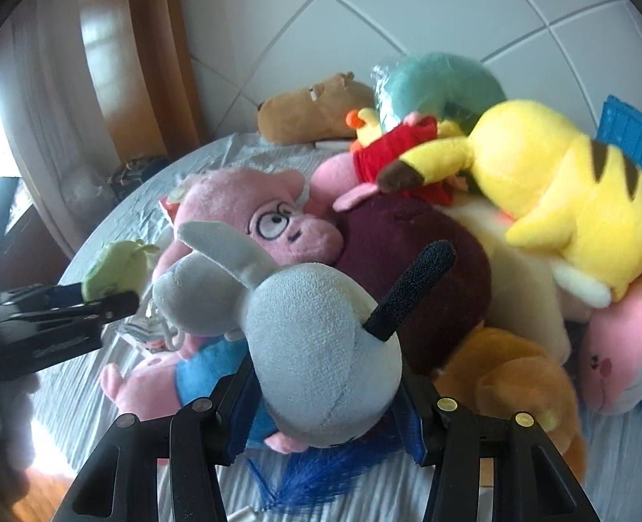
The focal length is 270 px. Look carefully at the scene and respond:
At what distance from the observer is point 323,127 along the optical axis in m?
0.55

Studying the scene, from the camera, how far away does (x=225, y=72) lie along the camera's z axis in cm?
67.3

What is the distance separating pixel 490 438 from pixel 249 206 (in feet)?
0.87

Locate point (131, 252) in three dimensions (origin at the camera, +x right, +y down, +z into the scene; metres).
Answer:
(-0.142, -0.009, 0.170)

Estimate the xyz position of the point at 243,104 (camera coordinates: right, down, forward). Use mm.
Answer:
(-246, -503, 750)

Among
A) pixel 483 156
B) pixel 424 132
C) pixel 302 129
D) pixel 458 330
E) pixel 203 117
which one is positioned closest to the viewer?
pixel 458 330

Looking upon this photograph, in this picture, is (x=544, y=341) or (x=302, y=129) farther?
(x=302, y=129)

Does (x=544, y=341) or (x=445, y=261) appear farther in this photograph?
(x=544, y=341)

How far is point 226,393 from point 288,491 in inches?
4.96

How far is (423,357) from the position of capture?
0.447 ft

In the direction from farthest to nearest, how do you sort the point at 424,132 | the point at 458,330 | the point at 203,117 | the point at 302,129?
the point at 203,117, the point at 302,129, the point at 424,132, the point at 458,330

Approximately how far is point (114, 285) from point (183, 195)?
282 millimetres

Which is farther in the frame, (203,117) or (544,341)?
(203,117)

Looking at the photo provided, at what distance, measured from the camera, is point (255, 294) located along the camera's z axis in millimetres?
98

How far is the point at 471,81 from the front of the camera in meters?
0.30

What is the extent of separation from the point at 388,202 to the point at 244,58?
742 mm

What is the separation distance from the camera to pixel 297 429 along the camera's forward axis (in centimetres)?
7.6

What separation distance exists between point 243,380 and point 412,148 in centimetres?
23.9

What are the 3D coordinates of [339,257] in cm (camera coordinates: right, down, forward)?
(1.6, -0.3, 24.1)

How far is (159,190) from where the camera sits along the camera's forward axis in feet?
1.84

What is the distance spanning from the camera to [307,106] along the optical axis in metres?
0.53

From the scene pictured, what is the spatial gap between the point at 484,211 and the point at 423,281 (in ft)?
0.74

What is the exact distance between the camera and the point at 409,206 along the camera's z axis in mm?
223
